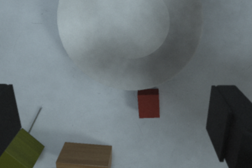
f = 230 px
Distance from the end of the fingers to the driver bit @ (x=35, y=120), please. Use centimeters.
It measures 31 centimeters.

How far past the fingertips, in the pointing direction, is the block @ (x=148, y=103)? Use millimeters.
That'd be 189 millimeters.

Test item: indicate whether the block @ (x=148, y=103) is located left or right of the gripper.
Confirmed: right.

